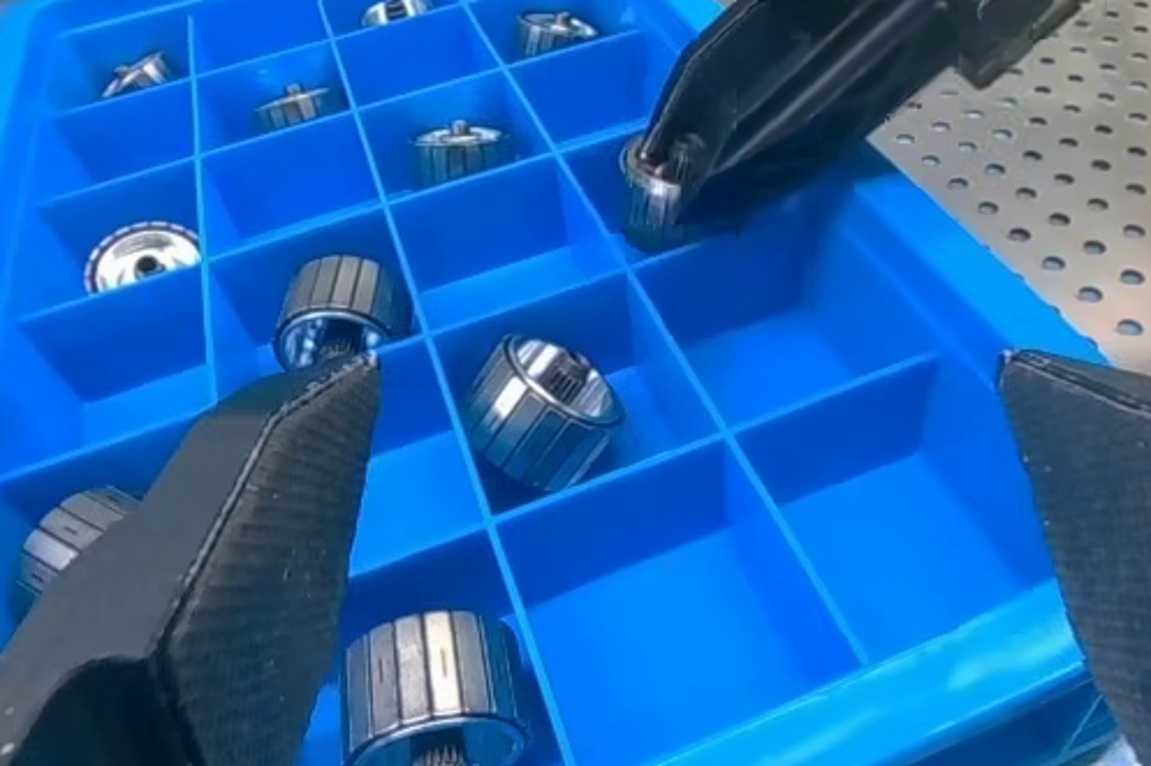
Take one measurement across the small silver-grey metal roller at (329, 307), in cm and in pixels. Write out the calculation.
Physical size ≈ 3.3 cm
Edges: (282, 320), (405, 289)
Size in the image = √((405 - 282)² + (320 - 289)²) = 127 px
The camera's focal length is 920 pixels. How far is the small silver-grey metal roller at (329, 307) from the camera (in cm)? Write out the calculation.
Distance = focal length · physical size / size in the image = 920 · 3.3 / 127 = 23.9 cm
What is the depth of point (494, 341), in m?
0.225
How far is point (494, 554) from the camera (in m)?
0.183
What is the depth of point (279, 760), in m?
0.074
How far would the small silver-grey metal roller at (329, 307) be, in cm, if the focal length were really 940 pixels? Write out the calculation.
Distance = focal length · physical size / size in the image = 940 · 3.3 / 127 = 24.4 cm
